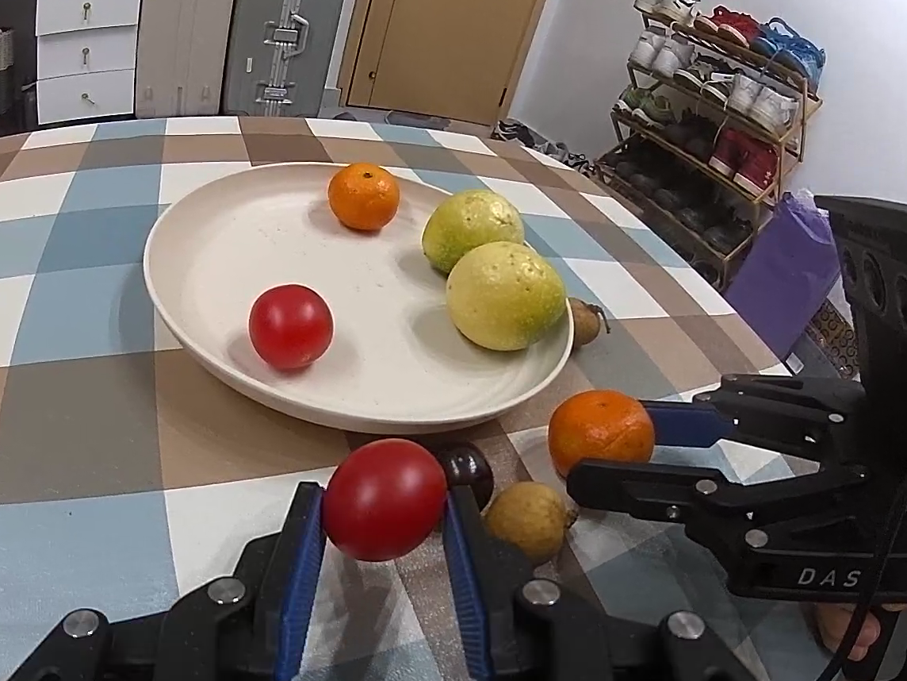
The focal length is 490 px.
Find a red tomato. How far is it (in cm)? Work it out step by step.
Location: (289, 327)
Endpoints: (259, 296), (320, 357)
Apparent size = sqrt((320 - 259)**2 + (357 - 296)**2) = 86 px
True size ~ 3.1 cm
Depth = focal length * true size / apparent size = 490 * 3.1 / 86 = 17.7 cm
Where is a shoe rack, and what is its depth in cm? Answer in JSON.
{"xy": [714, 137], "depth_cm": 114.5}
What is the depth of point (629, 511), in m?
0.140
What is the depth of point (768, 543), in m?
0.103
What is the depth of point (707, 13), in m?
0.973
